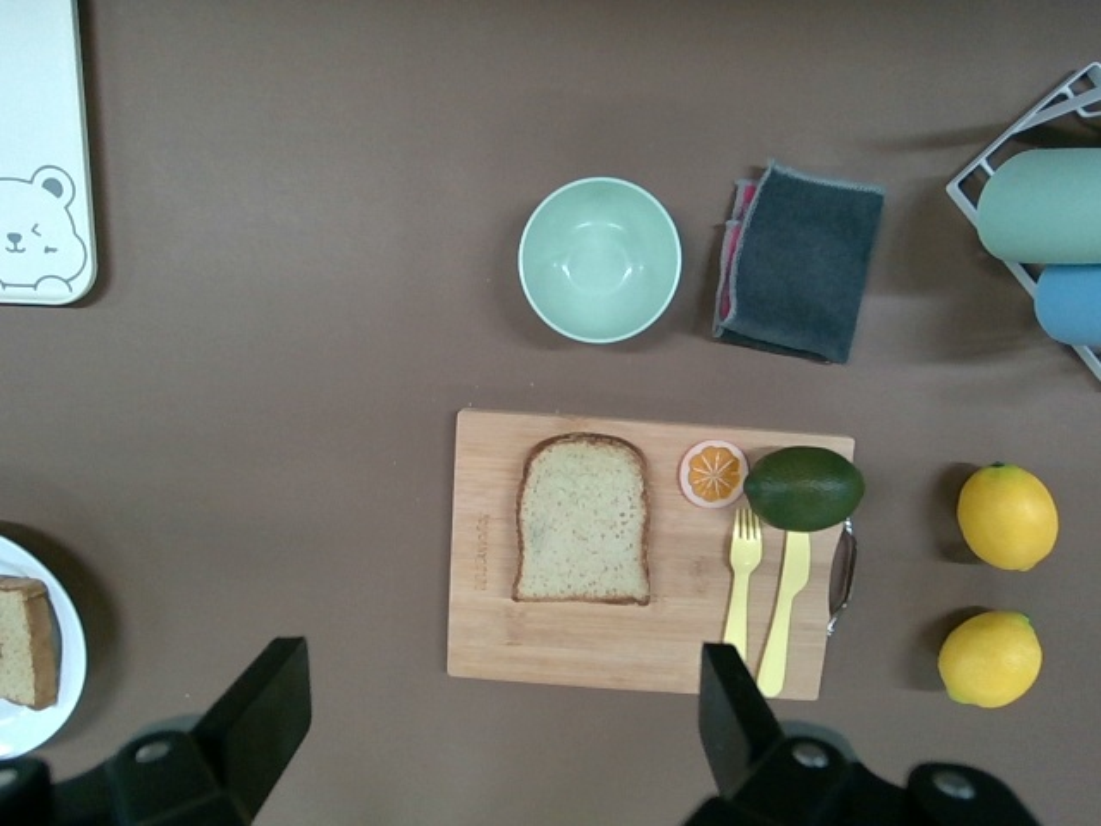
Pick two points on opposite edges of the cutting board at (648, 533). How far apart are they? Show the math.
True span ≈ 23.9 cm
Opposite edges: (637, 688), (656, 424)
Span in pixels = sqrt((656 - 637)^2 + (688 - 424)^2) = 265 px
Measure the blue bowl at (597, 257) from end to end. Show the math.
True span ≈ 12.3 cm
Opposite edges: (599, 178), (599, 343)
Span in pixels = 343 - 178 = 165 px
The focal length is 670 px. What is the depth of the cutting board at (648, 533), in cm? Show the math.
Depth = focal length * true span / span in pixels = 670 * 23.9 / 265 = 60.4 cm
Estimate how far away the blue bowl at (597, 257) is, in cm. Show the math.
Depth = focal length * true span / span in pixels = 670 * 12.3 / 165 = 49.9 cm
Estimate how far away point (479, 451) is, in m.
0.561
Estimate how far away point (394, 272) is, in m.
0.552
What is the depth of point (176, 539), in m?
0.591
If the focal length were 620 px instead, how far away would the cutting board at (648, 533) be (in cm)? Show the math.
Depth = focal length * true span / span in pixels = 620 * 23.9 / 265 = 55.9 cm
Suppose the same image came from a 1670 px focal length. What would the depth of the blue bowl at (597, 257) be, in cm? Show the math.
Depth = focal length * true span / span in pixels = 1670 * 12.3 / 165 = 124.5 cm
